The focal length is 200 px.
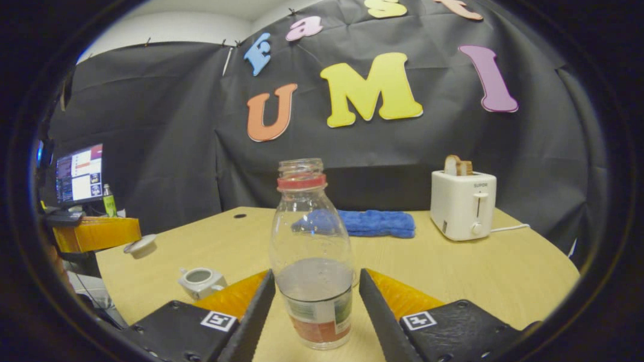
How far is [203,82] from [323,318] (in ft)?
5.095

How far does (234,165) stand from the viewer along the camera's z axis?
1.018m

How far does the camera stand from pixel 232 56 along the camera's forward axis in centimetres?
116.7

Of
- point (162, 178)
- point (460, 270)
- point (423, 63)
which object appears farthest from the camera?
point (162, 178)

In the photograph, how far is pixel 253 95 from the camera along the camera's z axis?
967 mm

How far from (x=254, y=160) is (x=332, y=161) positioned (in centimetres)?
43.0

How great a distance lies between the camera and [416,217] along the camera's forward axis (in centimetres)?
54.8

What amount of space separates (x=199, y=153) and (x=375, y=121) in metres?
1.013

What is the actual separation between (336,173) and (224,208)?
0.801 meters

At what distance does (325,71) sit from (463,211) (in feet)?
2.520

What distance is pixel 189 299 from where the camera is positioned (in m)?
0.201

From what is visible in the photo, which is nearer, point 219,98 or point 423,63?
point 423,63

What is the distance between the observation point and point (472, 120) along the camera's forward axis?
432 millimetres

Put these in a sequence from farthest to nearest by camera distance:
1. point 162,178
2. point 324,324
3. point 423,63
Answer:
1. point 162,178
2. point 423,63
3. point 324,324

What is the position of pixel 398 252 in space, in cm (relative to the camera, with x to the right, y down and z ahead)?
(16.4, 17.0, 36.3)

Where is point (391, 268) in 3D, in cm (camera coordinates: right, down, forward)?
(12.9, 18.0, 30.4)

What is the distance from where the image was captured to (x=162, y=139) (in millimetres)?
794

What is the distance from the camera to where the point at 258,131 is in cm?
92.5

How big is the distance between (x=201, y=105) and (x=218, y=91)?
21.2 cm

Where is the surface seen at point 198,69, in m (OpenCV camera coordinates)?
(-0.895, -0.940, 0.970)

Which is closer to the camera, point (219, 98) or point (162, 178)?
point (162, 178)

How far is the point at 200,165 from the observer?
3.308 ft
